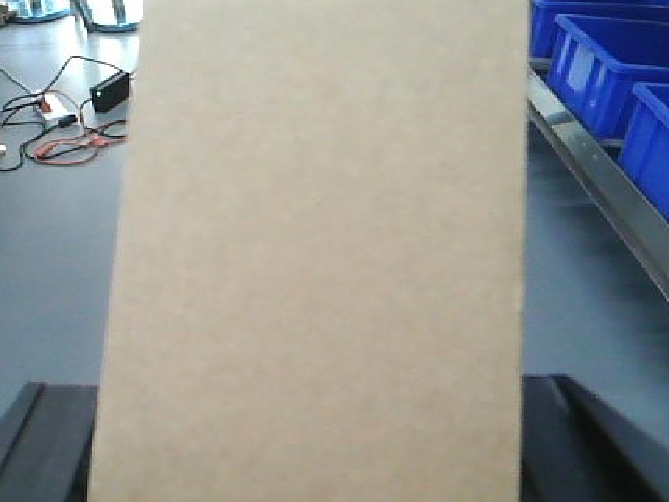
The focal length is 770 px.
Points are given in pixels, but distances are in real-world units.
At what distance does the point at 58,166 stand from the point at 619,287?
1.610 m

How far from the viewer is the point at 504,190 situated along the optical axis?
0.278 feet

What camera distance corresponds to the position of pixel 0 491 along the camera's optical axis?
81 millimetres

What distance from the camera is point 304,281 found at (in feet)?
0.272

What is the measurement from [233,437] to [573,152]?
1486mm

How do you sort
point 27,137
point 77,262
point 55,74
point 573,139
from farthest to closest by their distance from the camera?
point 55,74 > point 27,137 > point 77,262 > point 573,139

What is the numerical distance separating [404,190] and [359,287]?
0.012 metres

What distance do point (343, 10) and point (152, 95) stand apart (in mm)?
24

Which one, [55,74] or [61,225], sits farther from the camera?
[55,74]

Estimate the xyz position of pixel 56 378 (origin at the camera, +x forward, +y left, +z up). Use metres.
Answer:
(1.584, 0.576, -0.264)

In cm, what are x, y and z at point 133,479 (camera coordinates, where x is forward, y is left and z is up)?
(8.1, 2.1, -2.4)

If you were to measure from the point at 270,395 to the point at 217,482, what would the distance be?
1.0 cm

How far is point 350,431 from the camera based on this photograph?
0.268ft

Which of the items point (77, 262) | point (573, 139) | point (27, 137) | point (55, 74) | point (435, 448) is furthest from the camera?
point (55, 74)

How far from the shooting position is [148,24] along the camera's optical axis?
3.37 inches

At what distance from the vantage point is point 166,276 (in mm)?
82

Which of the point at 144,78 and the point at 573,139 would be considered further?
the point at 573,139

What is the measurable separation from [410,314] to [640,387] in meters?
1.501

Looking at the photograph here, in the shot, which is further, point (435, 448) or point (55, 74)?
point (55, 74)

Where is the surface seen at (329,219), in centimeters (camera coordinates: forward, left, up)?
(8.3, 0.0, 0.3)

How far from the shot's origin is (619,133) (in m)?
1.425

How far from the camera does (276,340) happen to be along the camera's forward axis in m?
0.082

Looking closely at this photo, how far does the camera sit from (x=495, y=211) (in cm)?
8.5
